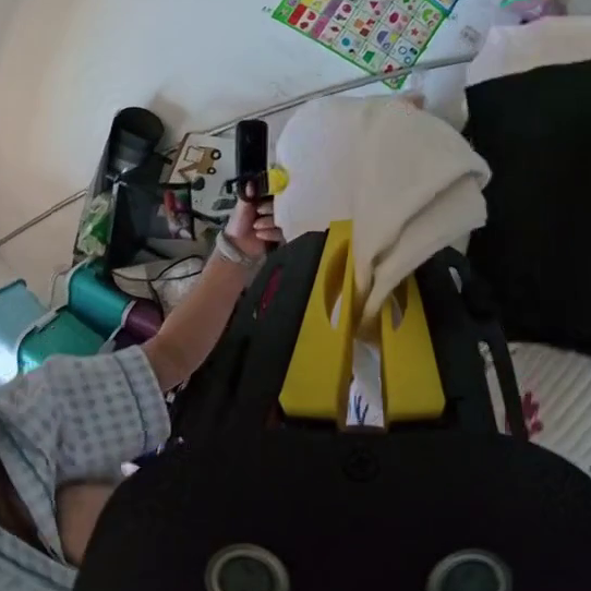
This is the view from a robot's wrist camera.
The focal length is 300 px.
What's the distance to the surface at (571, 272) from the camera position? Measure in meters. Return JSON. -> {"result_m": 0.152}
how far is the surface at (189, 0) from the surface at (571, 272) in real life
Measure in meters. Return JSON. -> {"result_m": 1.893}
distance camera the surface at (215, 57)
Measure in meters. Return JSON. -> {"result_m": 1.229}
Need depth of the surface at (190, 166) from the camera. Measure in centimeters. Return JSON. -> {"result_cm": 142.3}
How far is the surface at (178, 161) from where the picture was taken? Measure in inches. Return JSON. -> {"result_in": 56.1}
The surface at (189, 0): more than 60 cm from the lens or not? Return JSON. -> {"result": true}
